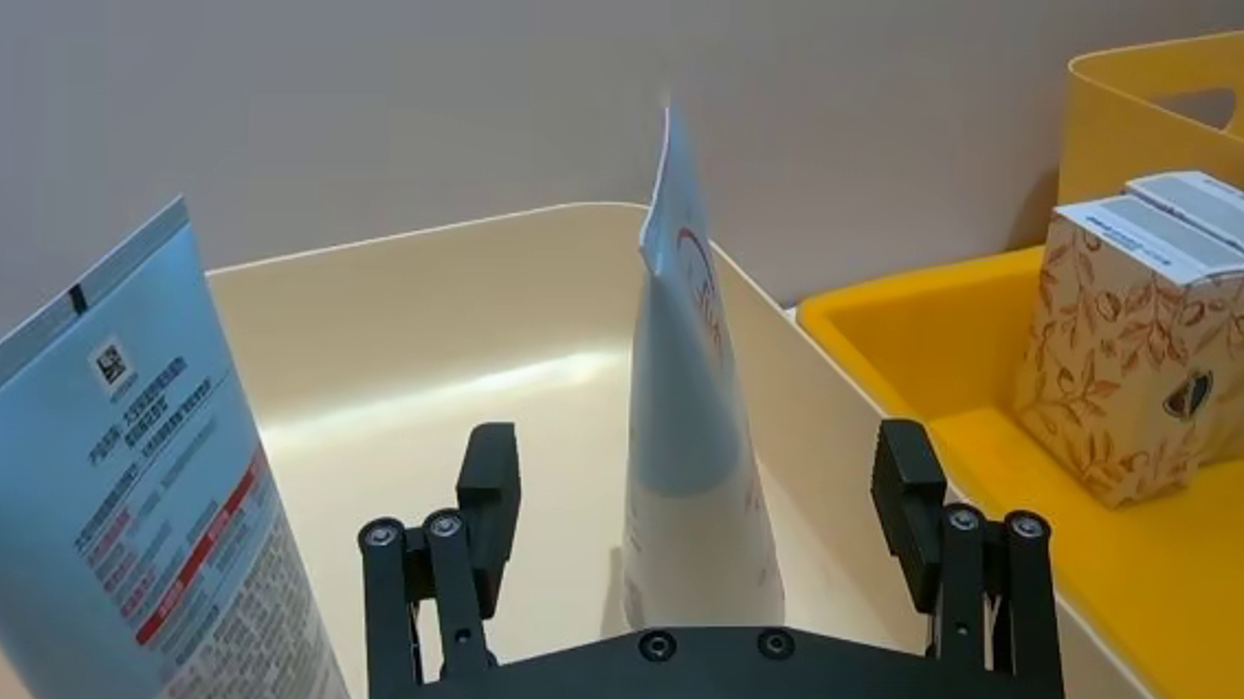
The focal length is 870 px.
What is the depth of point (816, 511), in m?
0.302
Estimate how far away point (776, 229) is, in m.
0.446
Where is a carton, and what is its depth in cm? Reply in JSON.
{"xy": [1137, 348], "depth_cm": 29.2}
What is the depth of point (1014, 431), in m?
0.361
